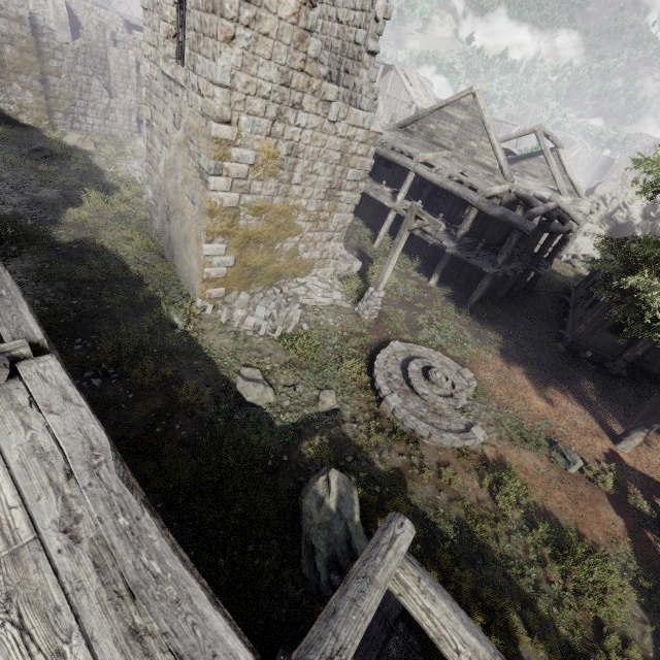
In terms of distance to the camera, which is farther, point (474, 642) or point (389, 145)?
point (389, 145)

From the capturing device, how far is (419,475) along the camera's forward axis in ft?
28.2

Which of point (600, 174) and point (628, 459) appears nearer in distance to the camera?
point (628, 459)

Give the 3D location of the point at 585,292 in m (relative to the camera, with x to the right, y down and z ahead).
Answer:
(15.18, -2.24, 19.62)

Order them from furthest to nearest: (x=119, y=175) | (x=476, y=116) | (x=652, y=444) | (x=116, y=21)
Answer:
1. (x=116, y=21)
2. (x=119, y=175)
3. (x=476, y=116)
4. (x=652, y=444)

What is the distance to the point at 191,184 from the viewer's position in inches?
398

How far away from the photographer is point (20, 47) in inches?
743

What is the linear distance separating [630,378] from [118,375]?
21.1 m

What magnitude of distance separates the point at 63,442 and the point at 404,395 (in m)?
8.50

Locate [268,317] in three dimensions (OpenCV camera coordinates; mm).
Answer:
(-2175, -457, 11695)

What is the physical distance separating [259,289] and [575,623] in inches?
487

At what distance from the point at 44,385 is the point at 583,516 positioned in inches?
480

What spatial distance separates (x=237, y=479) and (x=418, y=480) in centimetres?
459

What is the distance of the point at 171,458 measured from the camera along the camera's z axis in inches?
279

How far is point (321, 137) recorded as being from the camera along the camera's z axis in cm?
1032

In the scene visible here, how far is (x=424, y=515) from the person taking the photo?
787 centimetres

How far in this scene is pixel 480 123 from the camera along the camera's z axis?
677 inches

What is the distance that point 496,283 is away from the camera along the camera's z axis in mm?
20766

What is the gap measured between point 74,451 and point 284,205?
941cm

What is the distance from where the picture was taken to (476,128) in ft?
57.0

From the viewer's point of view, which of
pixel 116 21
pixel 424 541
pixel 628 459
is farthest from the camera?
pixel 116 21

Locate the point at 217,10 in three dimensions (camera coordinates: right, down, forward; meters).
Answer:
(-2.48, -7.02, 7.26)
